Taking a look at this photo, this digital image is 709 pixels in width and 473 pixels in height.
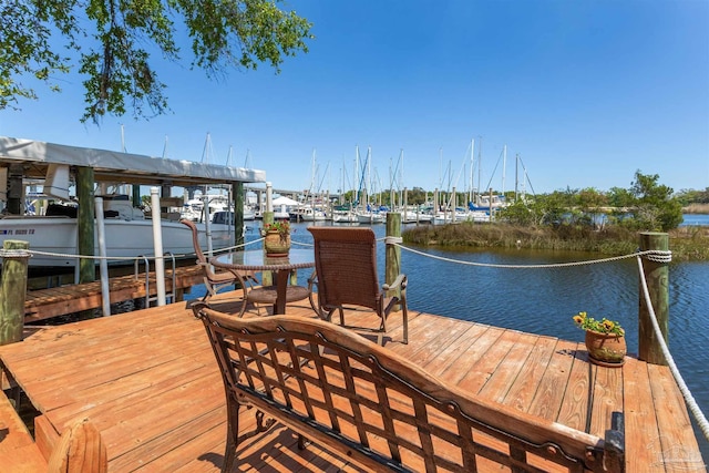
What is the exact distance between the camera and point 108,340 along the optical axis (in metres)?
3.15

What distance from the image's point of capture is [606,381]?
2.35m

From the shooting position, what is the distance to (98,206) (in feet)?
17.0

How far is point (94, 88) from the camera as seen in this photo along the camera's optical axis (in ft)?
21.0

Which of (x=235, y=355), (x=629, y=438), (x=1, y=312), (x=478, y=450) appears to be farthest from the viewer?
(x=1, y=312)

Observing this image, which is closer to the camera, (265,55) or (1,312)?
(1,312)

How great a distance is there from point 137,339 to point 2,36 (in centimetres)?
561

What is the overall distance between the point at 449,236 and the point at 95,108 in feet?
59.7

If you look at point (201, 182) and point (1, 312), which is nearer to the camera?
point (1, 312)

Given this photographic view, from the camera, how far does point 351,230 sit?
8.03ft

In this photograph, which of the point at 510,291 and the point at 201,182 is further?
the point at 510,291

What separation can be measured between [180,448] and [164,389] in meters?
0.69

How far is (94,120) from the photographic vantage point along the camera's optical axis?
21.8 feet

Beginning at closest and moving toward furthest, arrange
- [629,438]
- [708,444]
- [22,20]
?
[629,438] → [708,444] → [22,20]

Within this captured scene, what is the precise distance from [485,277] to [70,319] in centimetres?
1134

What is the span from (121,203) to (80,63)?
3705mm

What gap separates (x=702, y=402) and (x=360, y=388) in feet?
16.5

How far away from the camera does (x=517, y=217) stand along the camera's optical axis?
22.0 meters

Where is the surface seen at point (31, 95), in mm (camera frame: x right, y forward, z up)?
(-5155, 5746, 2246)

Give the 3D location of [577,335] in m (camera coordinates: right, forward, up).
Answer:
(4.20, 6.78, -1.86)

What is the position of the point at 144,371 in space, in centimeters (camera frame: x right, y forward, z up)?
(-148, 254, -95)

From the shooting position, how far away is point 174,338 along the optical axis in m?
3.21

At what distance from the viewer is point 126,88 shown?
6.56m
